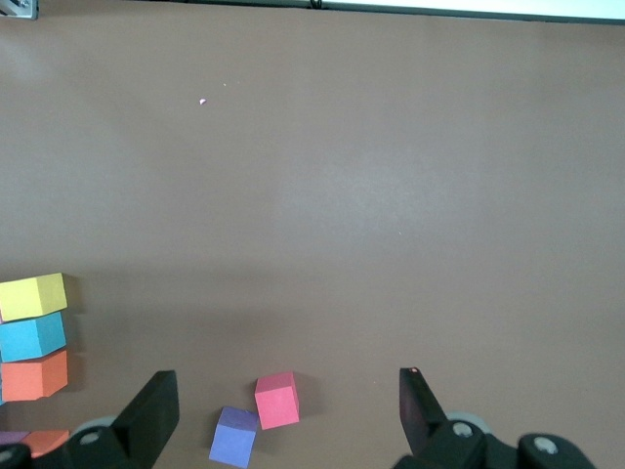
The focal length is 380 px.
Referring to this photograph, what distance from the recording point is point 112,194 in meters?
0.629

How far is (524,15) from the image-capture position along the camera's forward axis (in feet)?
2.029

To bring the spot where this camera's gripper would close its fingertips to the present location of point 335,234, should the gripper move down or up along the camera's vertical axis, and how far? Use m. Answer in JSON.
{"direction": "up", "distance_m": 0.062}

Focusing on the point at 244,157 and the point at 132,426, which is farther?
the point at 244,157

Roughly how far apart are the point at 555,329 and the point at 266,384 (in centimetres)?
49.9

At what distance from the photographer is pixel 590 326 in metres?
0.644

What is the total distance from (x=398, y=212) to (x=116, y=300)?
0.498 meters

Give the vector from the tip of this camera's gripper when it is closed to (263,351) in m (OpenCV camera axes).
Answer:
(-0.077, 0.135, 0.475)

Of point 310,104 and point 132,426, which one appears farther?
point 310,104

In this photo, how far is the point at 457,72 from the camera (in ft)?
2.061

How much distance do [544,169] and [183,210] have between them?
2.010 feet

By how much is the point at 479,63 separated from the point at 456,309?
414mm

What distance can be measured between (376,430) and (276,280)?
0.310 m

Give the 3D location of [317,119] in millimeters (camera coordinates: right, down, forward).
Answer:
(5, -194, 629)

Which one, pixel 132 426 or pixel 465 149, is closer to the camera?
pixel 132 426

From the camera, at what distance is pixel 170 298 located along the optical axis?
63.5 cm

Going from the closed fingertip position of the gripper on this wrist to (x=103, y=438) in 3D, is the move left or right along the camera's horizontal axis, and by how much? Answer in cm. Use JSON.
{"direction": "left", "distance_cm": 4.7}

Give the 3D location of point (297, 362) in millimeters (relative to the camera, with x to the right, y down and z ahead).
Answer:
(-30, 214, 641)

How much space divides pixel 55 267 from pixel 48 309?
79mm

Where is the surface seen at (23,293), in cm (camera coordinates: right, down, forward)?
(-44.2, 8.7, 56.8)

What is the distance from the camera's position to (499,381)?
25.42 inches

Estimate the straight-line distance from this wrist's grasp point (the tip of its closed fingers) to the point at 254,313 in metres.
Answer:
0.487

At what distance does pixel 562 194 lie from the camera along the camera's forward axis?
63.6cm

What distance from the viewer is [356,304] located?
0.639m

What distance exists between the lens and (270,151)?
0.629m
